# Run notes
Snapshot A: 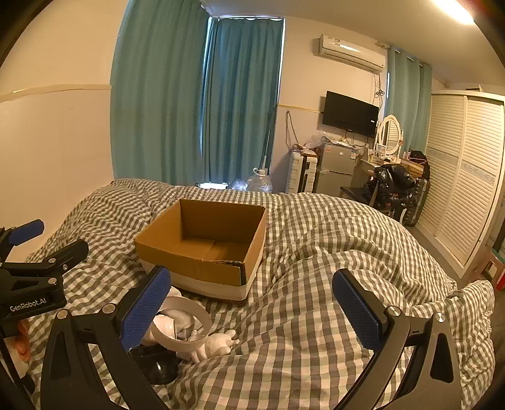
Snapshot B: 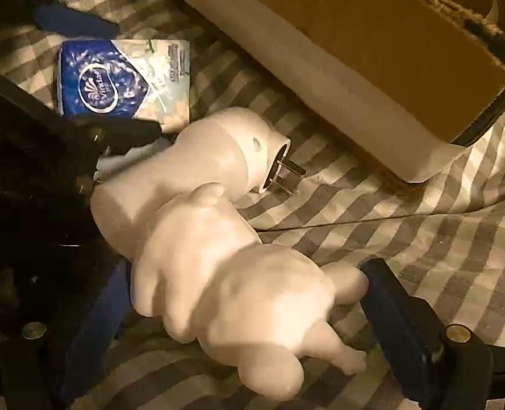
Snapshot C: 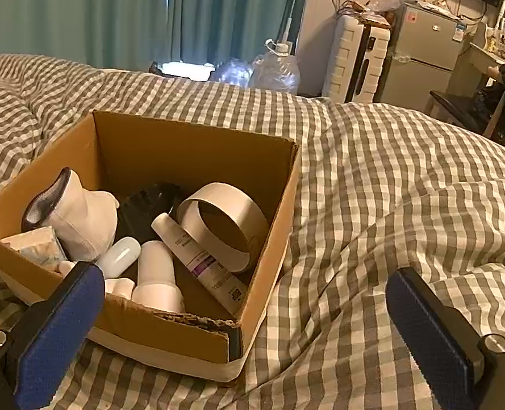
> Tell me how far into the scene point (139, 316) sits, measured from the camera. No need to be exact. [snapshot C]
I'd say 0.19 meters.
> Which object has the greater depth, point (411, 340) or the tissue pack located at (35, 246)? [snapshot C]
I'd go with the tissue pack located at (35, 246).
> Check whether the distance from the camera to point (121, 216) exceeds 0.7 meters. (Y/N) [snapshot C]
N
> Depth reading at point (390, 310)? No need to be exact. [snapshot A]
About 0.06 meters.
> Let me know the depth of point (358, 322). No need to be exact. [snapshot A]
I'd estimate 0.08 meters.
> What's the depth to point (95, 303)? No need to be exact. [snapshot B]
0.09 meters or so.
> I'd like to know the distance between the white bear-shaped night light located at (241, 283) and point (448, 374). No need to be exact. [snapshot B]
It's about 0.06 meters.
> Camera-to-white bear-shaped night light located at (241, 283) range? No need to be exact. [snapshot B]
About 0.10 meters.
